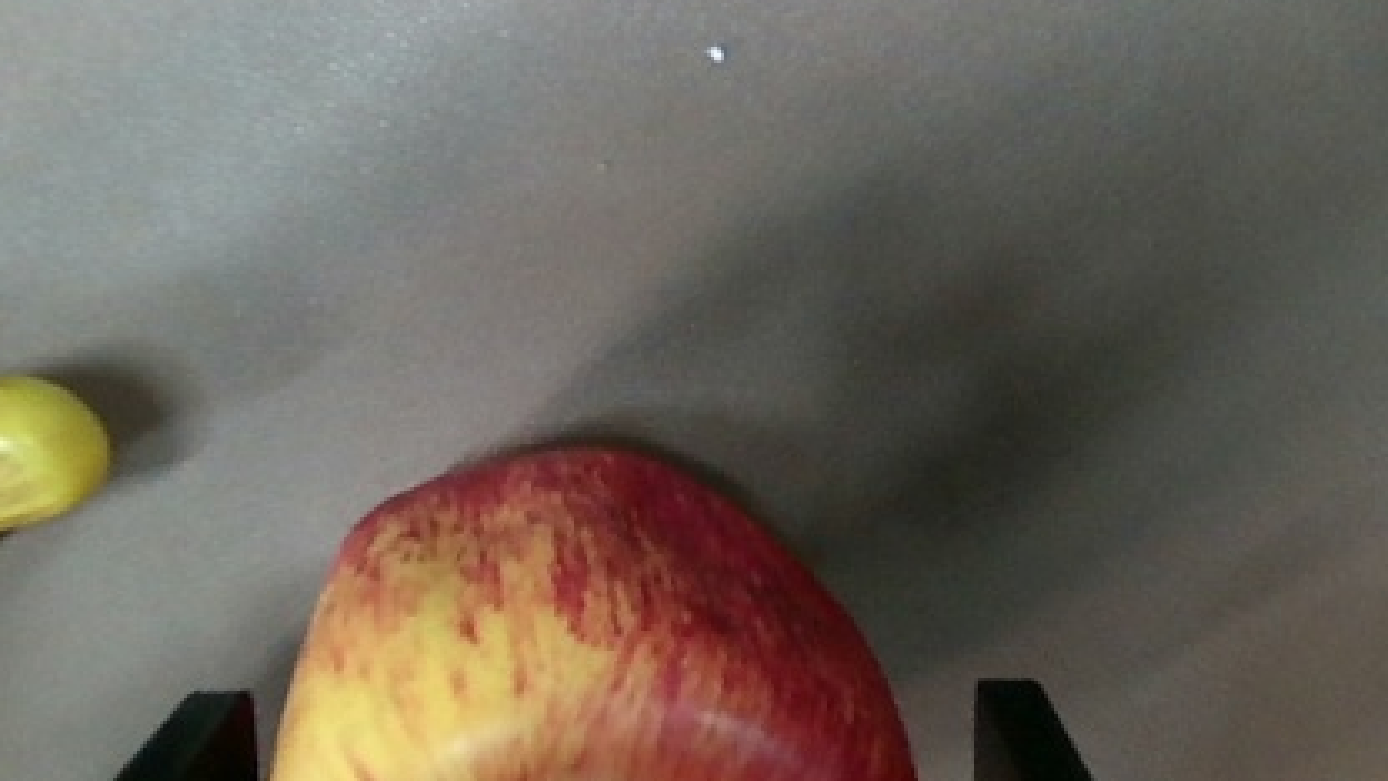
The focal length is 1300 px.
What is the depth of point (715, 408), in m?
0.167
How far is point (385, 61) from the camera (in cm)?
16.1
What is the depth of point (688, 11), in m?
0.160
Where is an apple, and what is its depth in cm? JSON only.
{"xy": [595, 775], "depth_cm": 10.9}
